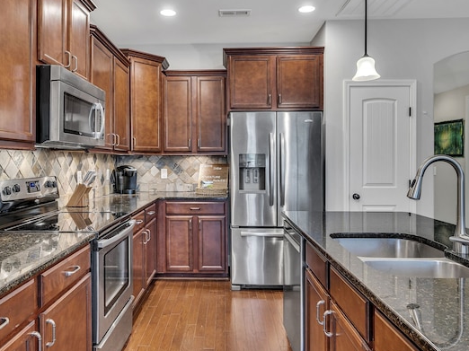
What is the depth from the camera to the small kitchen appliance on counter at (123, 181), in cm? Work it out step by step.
Edges: (125, 165), (125, 193)
Actual span across the view ≈ 32.7 cm
Apparent span = 193 − 165 = 28 px
Focal length ≈ 350 px
Depth = focal length × actual span / apparent span = 350 × 32.7 / 28 = 408.8 cm
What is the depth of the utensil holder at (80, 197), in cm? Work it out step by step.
Edges: (66, 204), (88, 204)
Actual span across the view ≈ 18.1 cm
Apparent span = 88 − 66 = 22 px
Depth = focal length × actual span / apparent span = 350 × 18.1 / 22 = 288.0 cm
